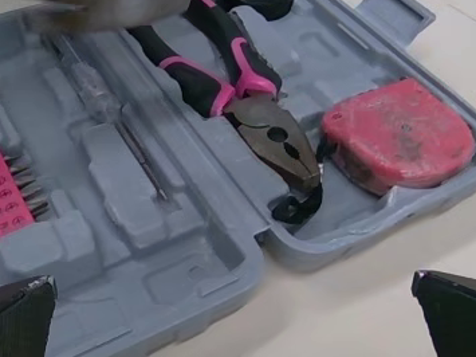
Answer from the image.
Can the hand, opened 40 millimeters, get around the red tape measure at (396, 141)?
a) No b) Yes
a
